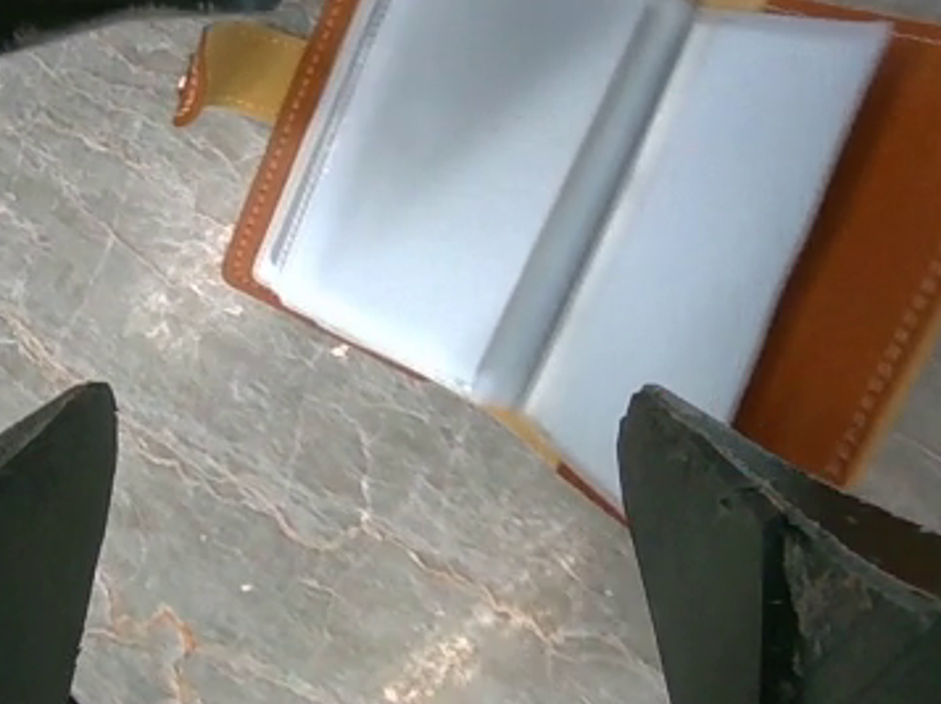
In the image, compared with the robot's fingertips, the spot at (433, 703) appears lower.
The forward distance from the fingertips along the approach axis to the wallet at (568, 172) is 7.4 centimeters.
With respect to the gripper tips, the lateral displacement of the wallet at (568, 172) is 4.3 centimeters right.
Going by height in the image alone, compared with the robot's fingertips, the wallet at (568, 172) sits higher.
